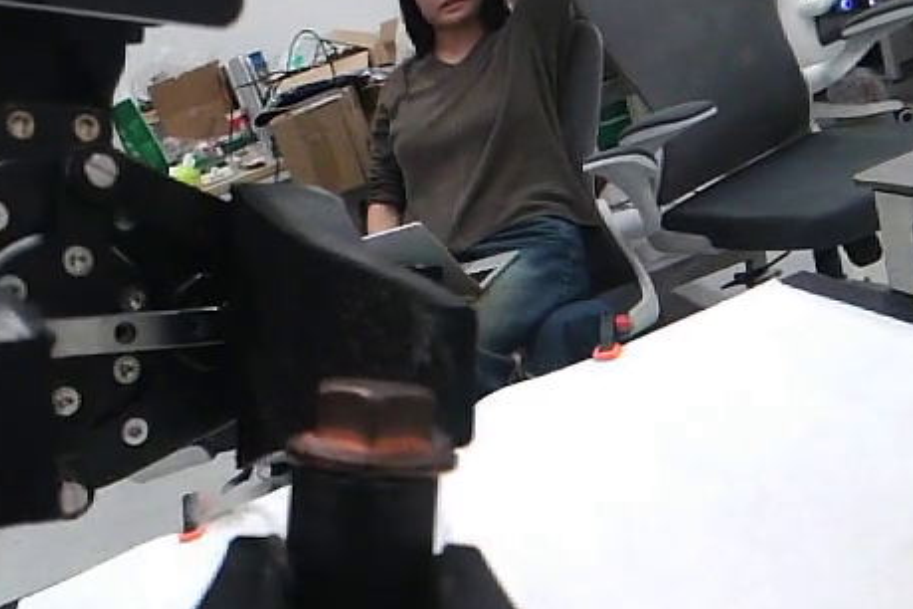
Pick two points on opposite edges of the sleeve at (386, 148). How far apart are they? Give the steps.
Actual size ≈ 24.5 cm
Edges: (386, 88), (386, 203)
Size in the image = 203 - 88 = 115 px
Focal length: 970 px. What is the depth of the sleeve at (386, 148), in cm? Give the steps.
Distance from the camera = focal length * actual size / size in the image = 970 * 24.5 / 115 = 206.7 cm
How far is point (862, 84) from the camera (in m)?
3.33
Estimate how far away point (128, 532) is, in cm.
253.8
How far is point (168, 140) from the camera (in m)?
3.07
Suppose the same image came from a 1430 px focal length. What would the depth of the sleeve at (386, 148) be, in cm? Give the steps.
Distance from the camera = focal length * actual size / size in the image = 1430 * 24.5 / 115 = 304.7 cm
